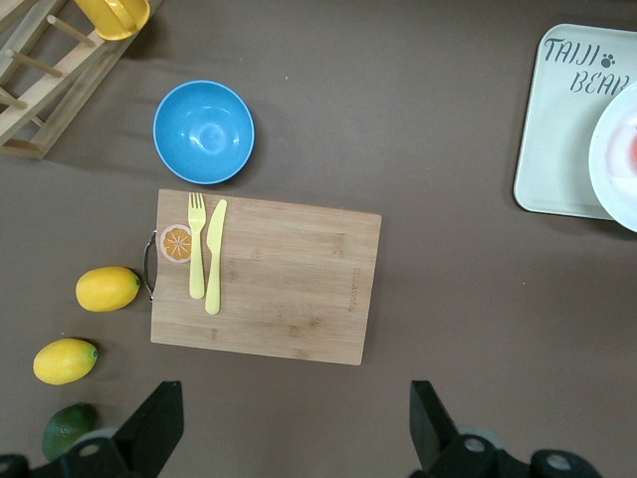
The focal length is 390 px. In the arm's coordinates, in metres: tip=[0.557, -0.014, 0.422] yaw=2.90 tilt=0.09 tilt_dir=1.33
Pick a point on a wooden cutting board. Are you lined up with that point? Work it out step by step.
Wooden cutting board: at (297, 263)
Where the gripper would land: (314, 236)
Error right in the image ≈ -0.027 m
Error up in the image ≈ -0.041 m
Image right, in the arm's axes = (cos(yaw), sin(yaw)) = (cos(2.90), sin(2.90)) = (-0.971, 0.239)
Image up, in the arm's axes = (-sin(yaw), cos(yaw)) = (-0.239, -0.971)
Move = error right × image right + error up × image up = -0.027 × (-0.971, 0.239) + (-0.041) × (-0.239, -0.971) = (0.036, 0.033) m
New position = tip + move = (0.557, -0.014) + (0.036, 0.033) = (0.593, 0.019) m
Length of the move = √(0.036² + 0.033²) = 0.049 m
Lined up (within 0.02 m)? 0.049 ≥ 0.02, so no
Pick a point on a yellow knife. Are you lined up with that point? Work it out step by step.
Yellow knife: at (215, 229)
Where the gripper would land: (314, 236)
Error right in the image ≈ -0.145 m
Error up in the image ≈ 0.013 m
Image right, in the arm's axes = (cos(yaw), sin(yaw)) = (cos(2.90), sin(2.90)) = (-0.971, 0.239)
Image up, in the arm's axes = (-sin(yaw), cos(yaw)) = (-0.239, -0.971)
Move = error right × image right + error up × image up = -0.145 × (-0.971, 0.239) + 0.013 × (-0.239, -0.971) = (0.138, -0.047) m
New position = tip + move = (0.557, -0.014) + (0.138, -0.047) = (0.695, -0.061) m
Length of the move = √(0.138² + (-0.047)²) = 0.146 m
Lined up (within 0.02 m)? 0.146 ≥ 0.02, so no
